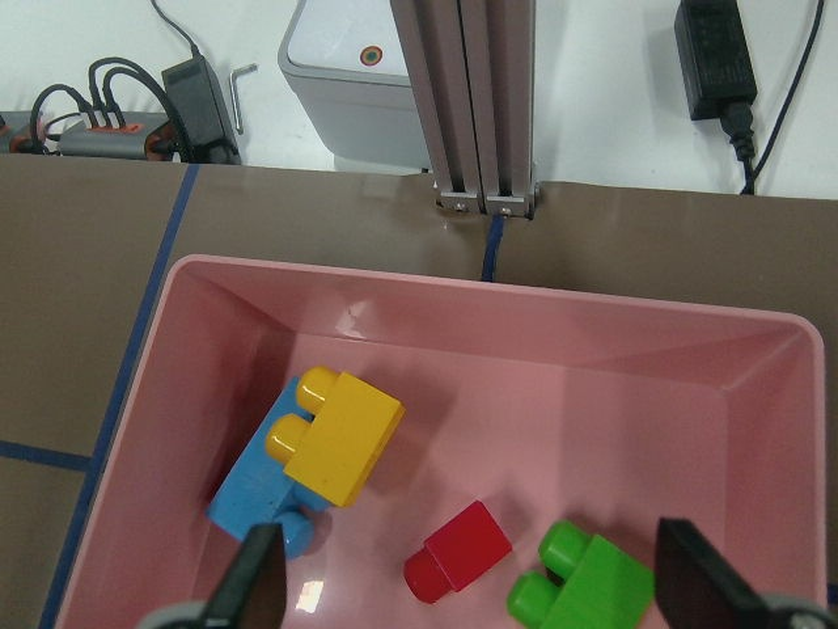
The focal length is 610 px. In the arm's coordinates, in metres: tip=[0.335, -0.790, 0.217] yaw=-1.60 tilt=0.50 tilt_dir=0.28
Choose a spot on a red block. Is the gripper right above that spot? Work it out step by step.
Red block: pixel (469, 544)
Where the gripper would land: (500, 545)
Offset right in the picture ≈ -0.017 m
Offset up in the picture ≈ 0.001 m
Picture right, in the arm's axes = (cos(yaw), sin(yaw)) = (cos(-1.60), sin(-1.60)) = (-0.029, -1.000)
Picture up, in the arm's axes = (-sin(yaw), cos(yaw)) = (1.000, -0.029)
Move = offset right × picture right + offset up × picture up = -0.017 × (-0.029, -1.000) + 0.001 × (1.000, -0.029) = (0.001, 0.017) m
New position = tip + move = (0.335, -0.790) + (0.001, 0.017) = (0.336, -0.773) m
Distance to move = √(0.001² + 0.017²) = 0.017 m
Lined up (within 0.02 m)? 0.017 < 0.02, so yes
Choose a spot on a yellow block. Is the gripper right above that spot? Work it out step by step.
Yellow block: pixel (330, 455)
Where the gripper would land: (500, 545)
Offset right in the picture ≈ -0.085 m
Offset up in the picture ≈ 0.046 m
Picture right, in the arm's axes = (cos(yaw), sin(yaw)) = (cos(-1.60), sin(-1.60)) = (-0.029, -1.000)
Picture up, in the arm's axes = (-sin(yaw), cos(yaw)) = (1.000, -0.029)
Move = offset right × picture right + offset up × picture up = -0.085 × (-0.029, -1.000) + 0.046 × (1.000, -0.029) = (0.048, 0.084) m
New position = tip + move = (0.335, -0.790) + (0.048, 0.084) = (0.383, -0.706) m
Distance to move = √(0.048² + 0.084²) = 0.097 m
Lined up (within 0.02 m)? 0.097 ≥ 0.02, so no
